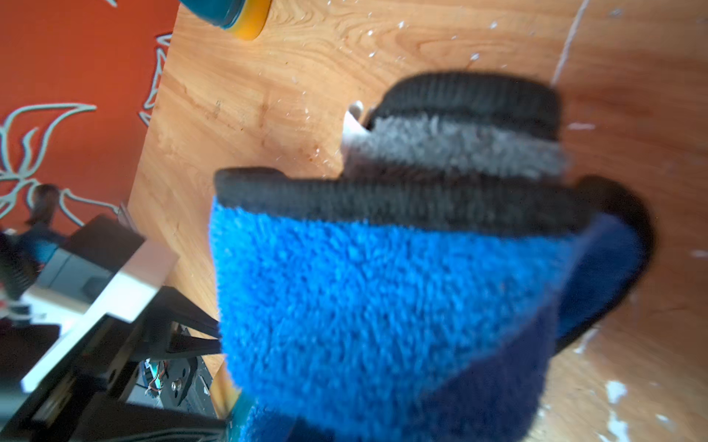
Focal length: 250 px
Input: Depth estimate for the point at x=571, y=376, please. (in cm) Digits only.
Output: 12.5
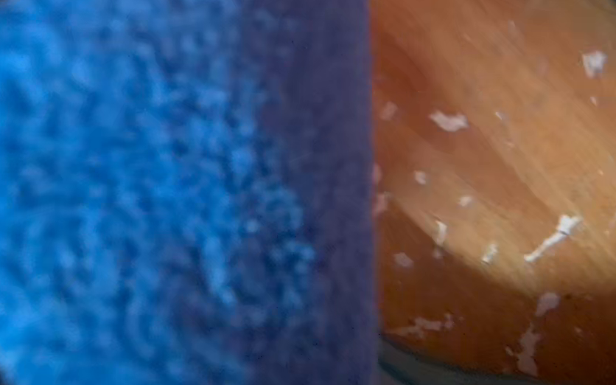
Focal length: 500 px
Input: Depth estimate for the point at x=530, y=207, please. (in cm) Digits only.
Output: 17.9
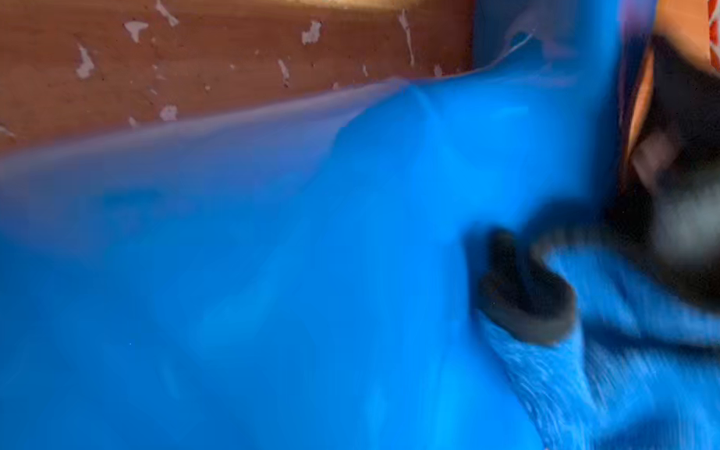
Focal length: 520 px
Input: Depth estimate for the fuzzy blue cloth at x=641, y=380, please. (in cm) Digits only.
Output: 18.2
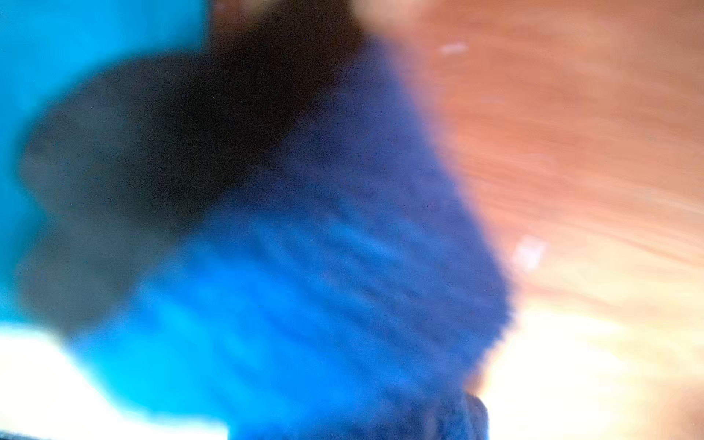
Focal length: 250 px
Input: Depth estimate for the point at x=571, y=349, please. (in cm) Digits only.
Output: 11.8
